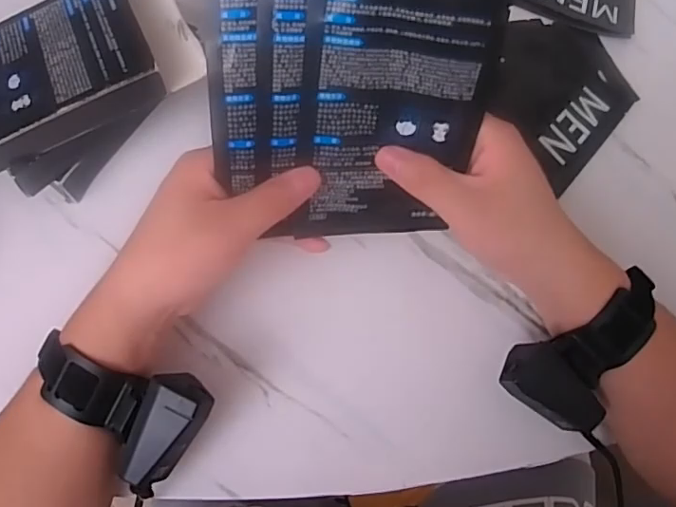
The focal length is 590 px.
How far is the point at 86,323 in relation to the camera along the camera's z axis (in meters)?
0.302

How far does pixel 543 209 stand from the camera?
0.309m

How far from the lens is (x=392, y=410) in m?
0.367

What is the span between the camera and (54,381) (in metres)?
0.294

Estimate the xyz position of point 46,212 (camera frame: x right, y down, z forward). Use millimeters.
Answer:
(-220, -25, 404)

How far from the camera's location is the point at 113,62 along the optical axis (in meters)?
0.335

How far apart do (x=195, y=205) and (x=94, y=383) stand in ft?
0.375

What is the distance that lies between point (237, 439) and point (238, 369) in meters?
0.046

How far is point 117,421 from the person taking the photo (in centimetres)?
30.5

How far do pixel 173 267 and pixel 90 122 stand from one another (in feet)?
0.427

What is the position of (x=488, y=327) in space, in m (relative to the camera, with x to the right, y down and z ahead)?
(0.101, 0.052, 0.386)

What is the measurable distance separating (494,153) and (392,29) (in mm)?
88

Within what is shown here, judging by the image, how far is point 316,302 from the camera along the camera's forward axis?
391 millimetres

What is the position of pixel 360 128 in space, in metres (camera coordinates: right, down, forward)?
(0.012, -0.066, 0.306)

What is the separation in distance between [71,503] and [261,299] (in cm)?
18.3

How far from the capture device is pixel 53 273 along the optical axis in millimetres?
391

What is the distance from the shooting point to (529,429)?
0.364 m
